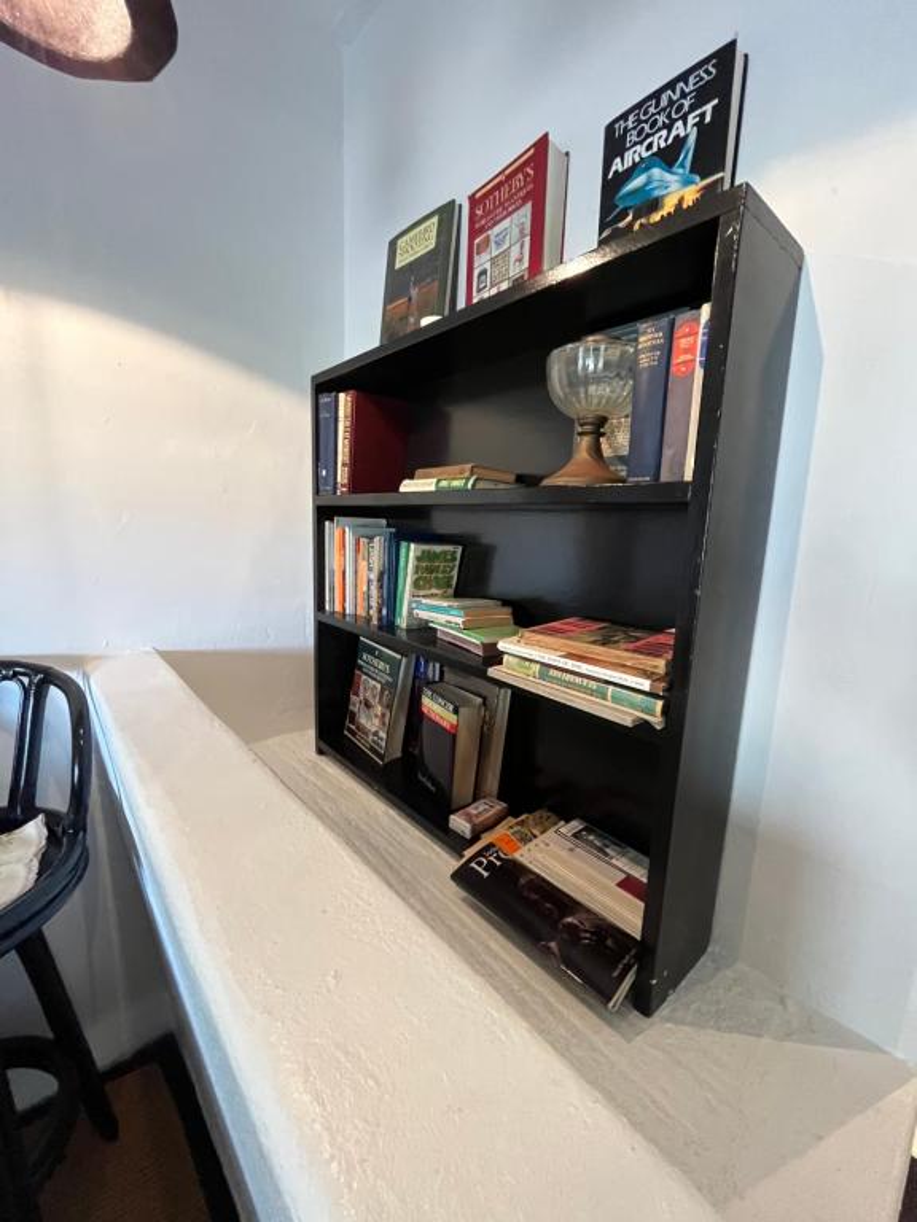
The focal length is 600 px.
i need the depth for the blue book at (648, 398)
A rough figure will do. 30 inches
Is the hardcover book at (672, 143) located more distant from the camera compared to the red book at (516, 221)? no
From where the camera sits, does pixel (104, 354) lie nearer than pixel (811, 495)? no
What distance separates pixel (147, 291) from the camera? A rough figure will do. 52 inches
